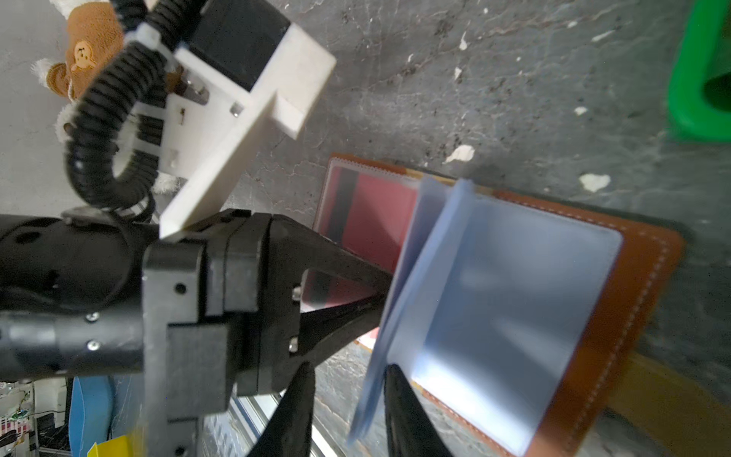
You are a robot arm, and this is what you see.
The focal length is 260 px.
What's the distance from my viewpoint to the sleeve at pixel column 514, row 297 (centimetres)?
11.2 centimetres.
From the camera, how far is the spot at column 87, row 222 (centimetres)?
9.7 centimetres.
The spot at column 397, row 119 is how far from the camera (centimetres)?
14.9 centimetres.
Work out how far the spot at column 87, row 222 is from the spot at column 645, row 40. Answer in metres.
0.214 metres.
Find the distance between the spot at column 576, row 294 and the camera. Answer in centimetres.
10.0 centimetres.
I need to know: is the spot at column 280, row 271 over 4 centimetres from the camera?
Yes.
